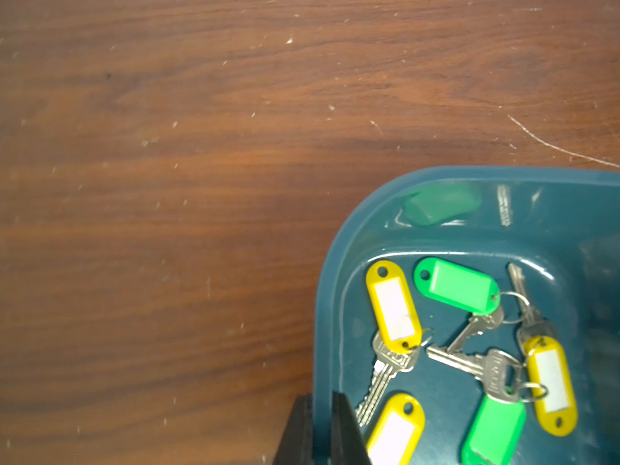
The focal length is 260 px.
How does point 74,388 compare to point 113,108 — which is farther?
point 113,108

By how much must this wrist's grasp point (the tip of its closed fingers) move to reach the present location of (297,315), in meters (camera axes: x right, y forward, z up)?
(-0.008, 0.051, 0.012)

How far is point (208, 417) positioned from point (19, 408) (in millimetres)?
95

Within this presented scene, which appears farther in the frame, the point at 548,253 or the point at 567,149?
the point at 567,149

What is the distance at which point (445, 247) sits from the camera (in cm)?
15.0

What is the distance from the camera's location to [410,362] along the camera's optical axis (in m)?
0.136

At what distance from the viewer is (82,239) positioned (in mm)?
149

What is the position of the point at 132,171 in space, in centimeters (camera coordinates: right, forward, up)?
(-10.6, 15.9, 3.3)

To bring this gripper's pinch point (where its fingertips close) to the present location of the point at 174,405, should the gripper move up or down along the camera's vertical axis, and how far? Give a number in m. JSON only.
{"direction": "down", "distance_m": 0.028}

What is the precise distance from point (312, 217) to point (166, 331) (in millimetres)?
99

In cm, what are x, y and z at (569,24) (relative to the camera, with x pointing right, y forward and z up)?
(18.9, 19.6, 14.2)

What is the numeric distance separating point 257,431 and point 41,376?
0.378 ft

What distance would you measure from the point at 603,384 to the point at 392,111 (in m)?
0.187

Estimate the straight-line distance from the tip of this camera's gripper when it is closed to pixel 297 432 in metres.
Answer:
0.025

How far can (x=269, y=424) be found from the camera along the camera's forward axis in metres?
0.130

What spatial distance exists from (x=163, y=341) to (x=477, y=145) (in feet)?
0.721

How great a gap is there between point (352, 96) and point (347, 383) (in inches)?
6.45

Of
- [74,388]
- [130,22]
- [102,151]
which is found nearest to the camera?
[74,388]

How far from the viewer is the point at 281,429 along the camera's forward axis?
0.130m

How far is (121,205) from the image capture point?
15.4 centimetres

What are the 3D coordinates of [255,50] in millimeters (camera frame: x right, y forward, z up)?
(-36, 181, 113)

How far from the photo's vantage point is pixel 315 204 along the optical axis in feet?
0.521

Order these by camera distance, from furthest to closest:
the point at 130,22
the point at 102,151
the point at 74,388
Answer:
the point at 130,22, the point at 102,151, the point at 74,388

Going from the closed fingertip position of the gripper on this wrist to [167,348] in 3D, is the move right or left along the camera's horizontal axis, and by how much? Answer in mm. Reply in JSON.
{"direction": "left", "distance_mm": 77}

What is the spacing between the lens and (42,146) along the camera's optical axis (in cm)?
16.0

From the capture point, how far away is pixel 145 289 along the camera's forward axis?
0.472 feet

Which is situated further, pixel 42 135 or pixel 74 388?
pixel 42 135
